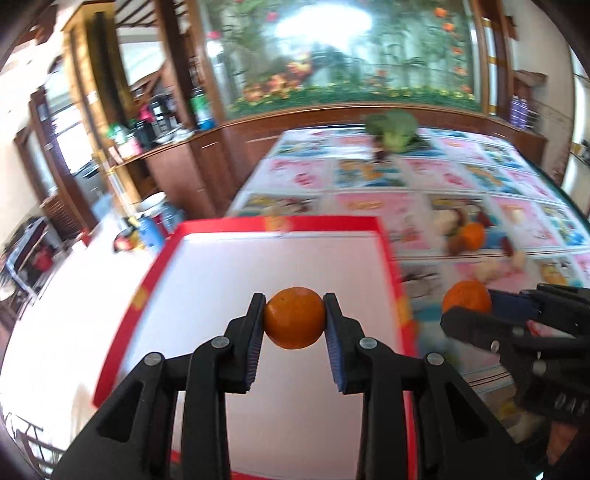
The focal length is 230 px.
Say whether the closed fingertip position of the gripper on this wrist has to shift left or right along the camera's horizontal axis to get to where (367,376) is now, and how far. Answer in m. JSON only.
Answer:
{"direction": "right", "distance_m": 0.025}

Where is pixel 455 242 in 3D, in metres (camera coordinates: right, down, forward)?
(0.176, -0.001, 0.198)

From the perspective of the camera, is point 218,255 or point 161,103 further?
point 161,103

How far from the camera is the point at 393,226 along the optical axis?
0.260 meters

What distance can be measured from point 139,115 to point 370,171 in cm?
183.9

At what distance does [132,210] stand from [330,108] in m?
1.678

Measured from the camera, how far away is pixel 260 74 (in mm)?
1022

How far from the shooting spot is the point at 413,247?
0.228 m

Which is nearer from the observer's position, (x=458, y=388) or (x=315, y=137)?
(x=458, y=388)

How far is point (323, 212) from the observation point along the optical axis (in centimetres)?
30.3

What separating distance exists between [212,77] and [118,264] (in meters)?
1.613

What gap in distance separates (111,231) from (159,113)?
1.632 metres

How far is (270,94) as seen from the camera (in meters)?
1.088

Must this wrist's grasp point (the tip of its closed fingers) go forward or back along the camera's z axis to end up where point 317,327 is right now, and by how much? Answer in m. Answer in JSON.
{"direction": "back", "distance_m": 0.033}

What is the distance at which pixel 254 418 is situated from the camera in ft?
0.399

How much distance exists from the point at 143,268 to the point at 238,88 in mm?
1395

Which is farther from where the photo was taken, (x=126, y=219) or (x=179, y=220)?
(x=126, y=219)

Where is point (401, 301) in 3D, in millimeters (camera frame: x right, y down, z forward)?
(85, 45, 158)

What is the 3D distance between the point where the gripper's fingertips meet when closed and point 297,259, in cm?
10.6

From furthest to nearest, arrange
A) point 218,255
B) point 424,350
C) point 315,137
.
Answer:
point 315,137 → point 218,255 → point 424,350

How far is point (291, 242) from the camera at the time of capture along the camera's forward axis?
0.256 metres

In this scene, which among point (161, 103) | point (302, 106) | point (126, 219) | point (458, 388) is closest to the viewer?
point (458, 388)

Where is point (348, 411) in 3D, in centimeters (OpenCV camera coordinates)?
(3.7, 11.2, 11.9)

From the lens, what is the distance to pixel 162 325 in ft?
0.611

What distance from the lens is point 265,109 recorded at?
1146 millimetres

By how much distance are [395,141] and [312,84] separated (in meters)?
0.943

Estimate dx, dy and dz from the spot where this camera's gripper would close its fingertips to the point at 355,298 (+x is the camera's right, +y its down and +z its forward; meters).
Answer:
(0.056, 0.013, 0.060)
